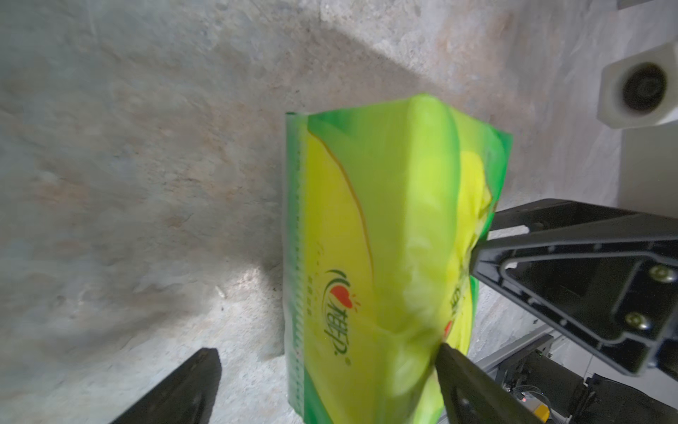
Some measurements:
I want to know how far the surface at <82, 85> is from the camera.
0.073 meters

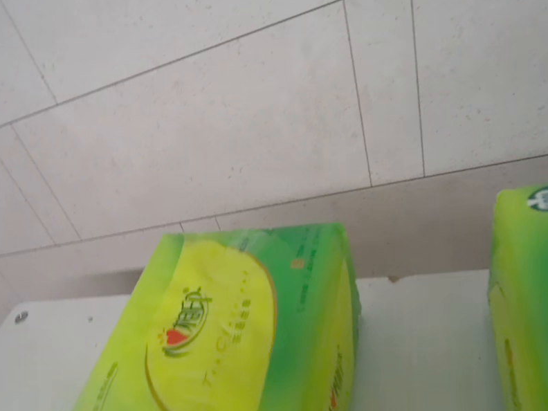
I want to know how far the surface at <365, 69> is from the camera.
0.354 meters

